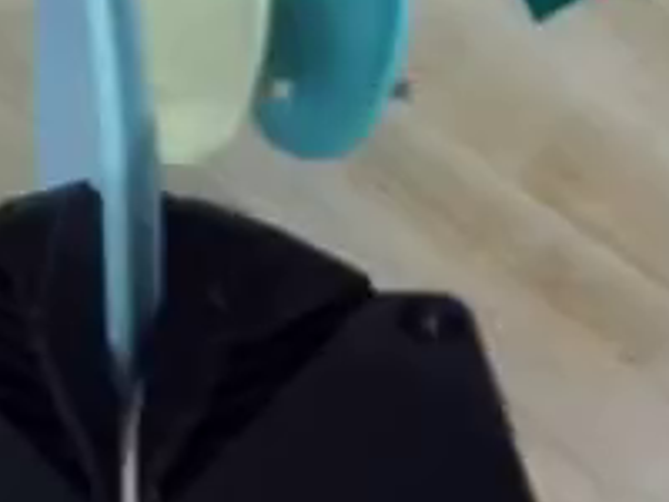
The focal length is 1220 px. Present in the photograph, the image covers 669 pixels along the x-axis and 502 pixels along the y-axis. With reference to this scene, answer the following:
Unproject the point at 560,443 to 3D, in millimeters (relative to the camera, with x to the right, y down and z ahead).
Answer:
(97, 84, 582)

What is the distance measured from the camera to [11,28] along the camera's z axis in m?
0.451

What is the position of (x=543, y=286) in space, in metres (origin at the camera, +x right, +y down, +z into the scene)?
(0.089, 0.014, 0.564)

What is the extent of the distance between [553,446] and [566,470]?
0.014 meters

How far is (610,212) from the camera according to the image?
1.873ft

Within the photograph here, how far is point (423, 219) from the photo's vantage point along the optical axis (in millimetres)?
536

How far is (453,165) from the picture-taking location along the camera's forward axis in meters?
0.537

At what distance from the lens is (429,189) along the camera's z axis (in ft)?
1.753

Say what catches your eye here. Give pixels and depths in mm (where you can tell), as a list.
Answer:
- light blue plate (98, 122)
- cream plate (199, 45): 401 mm

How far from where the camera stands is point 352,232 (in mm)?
524

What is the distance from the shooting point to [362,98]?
1.313 ft

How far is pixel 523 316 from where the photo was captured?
56.3 cm
